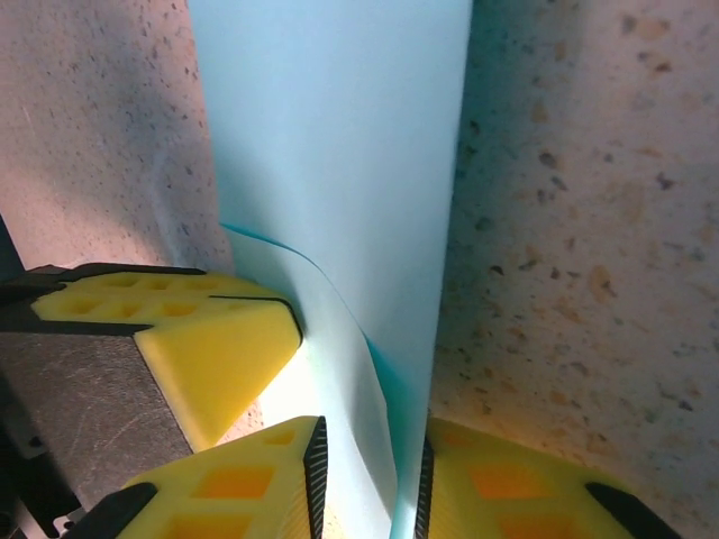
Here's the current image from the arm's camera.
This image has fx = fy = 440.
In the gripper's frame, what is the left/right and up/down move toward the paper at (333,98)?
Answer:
7 millimetres to the left and 65 millimetres up
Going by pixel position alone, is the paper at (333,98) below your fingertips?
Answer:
no
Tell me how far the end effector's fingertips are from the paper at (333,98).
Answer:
around 69 millimetres
